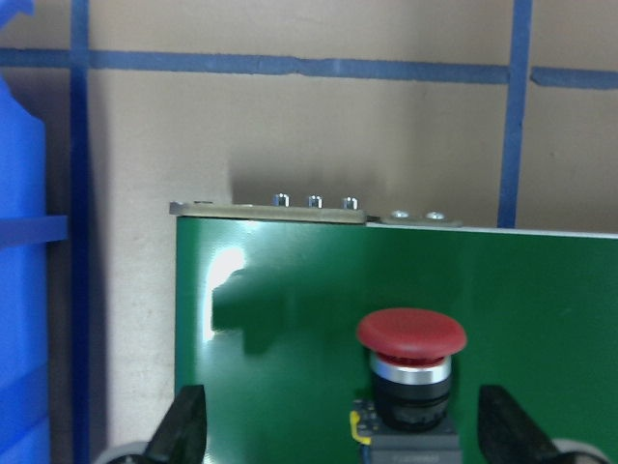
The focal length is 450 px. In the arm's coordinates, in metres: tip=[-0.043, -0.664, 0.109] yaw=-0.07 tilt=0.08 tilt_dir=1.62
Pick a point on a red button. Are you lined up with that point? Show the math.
Red button: pixel (426, 335)
Spot straight below the gripper: (342, 368)
Error right in the picture ≈ 0.033 m
Error up in the picture ≈ 0.016 m
Picture right, in the arm's axes = (cos(yaw), sin(yaw)) = (cos(-0.07), sin(-0.07)) = (0.998, -0.070)
Picture up, in the arm's axes = (-sin(yaw), cos(yaw)) = (0.070, 0.998)
Move = error right * picture right + error up * picture up = 0.033 * (0.998, -0.070) + 0.016 * (0.070, 0.998) = (0.034, 0.014) m
Target = tip + move = (-0.043, -0.664) + (0.034, 0.014) = (-0.009, -0.650) m
Distance to move = sqrt(0.034^2 + 0.014^2) = 0.037 m
Lined up (within 0.02 m)? 0.037 >= 0.02, so no
